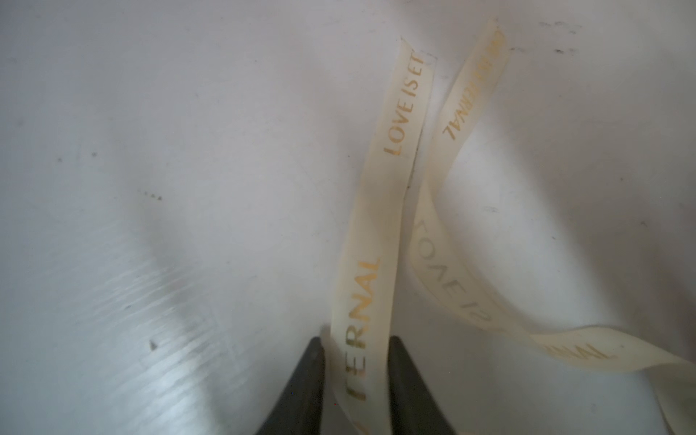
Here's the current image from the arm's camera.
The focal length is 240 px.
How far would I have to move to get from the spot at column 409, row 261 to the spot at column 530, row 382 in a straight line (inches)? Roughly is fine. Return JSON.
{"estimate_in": 3}

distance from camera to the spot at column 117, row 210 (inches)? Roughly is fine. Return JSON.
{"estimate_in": 4}

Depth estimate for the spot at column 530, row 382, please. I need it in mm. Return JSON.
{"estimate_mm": 111}

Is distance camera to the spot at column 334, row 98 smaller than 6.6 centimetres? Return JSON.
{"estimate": false}

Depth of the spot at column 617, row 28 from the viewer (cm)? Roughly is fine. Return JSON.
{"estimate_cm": 21}

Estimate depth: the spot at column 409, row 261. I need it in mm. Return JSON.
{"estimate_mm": 111}

